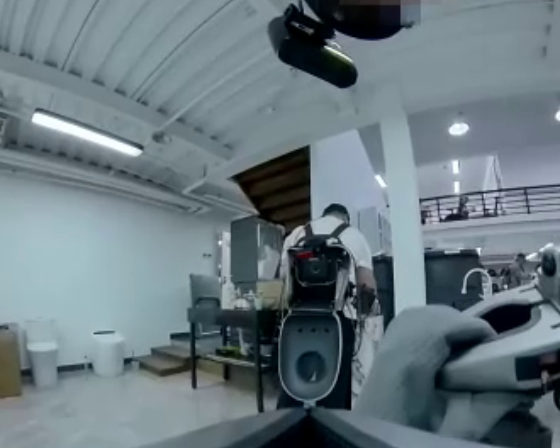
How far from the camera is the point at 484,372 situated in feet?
0.33

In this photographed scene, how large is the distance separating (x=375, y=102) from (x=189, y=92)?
1.78 meters

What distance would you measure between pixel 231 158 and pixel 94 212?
2.11 metres

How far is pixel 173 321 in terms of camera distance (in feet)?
12.99

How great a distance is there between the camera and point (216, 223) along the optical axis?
5.15 meters

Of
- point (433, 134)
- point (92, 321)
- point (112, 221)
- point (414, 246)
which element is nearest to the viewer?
point (414, 246)

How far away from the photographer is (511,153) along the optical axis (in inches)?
242.55

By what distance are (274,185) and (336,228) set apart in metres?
2.38

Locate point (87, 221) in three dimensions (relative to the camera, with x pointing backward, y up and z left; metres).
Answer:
(-3.241, 0.154, 2.694)

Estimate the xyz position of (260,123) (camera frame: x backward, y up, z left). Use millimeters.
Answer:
(-2982, 1167, 230)

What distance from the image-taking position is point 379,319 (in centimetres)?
170.3

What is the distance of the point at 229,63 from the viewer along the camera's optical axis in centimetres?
217.9

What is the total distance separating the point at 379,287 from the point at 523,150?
754.0cm

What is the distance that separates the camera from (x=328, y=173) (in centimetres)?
302.1

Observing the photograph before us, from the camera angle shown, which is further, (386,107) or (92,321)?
(92,321)

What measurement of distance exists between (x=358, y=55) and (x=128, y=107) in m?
2.18

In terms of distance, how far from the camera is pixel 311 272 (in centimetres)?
131.2

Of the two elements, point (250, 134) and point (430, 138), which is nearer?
point (250, 134)

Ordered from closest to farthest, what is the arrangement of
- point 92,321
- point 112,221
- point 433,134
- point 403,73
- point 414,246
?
point 414,246, point 403,73, point 92,321, point 112,221, point 433,134

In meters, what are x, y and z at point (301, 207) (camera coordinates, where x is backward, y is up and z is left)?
(-3.882, 0.247, -0.314)

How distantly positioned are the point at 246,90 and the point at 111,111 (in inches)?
52.20

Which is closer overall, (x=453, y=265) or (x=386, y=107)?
(x=453, y=265)

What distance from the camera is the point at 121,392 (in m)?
2.05
